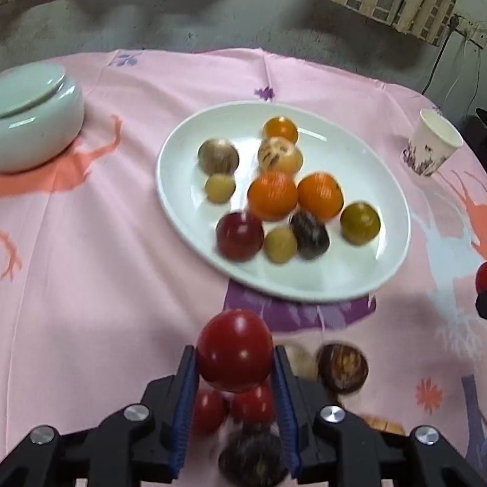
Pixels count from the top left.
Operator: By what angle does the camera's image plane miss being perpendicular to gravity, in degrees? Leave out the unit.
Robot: 34
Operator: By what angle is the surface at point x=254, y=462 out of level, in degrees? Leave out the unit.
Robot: 3
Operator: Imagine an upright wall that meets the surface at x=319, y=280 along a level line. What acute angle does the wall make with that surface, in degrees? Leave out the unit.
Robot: 75
